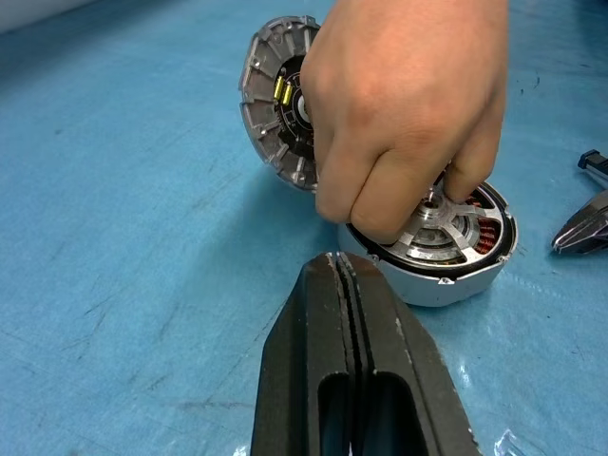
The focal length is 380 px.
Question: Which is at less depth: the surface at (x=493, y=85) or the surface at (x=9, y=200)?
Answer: The surface at (x=493, y=85)

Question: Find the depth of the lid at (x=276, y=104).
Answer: 192mm

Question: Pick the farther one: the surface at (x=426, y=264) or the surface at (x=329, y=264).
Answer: The surface at (x=426, y=264)

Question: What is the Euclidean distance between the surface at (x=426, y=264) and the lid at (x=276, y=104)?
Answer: 110mm

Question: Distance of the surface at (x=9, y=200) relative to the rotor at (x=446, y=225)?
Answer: 291mm

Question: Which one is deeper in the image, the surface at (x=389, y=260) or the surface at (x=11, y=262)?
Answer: The surface at (x=11, y=262)

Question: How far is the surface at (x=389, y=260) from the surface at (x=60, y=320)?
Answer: 181mm

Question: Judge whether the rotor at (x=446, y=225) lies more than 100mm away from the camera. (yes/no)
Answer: Yes

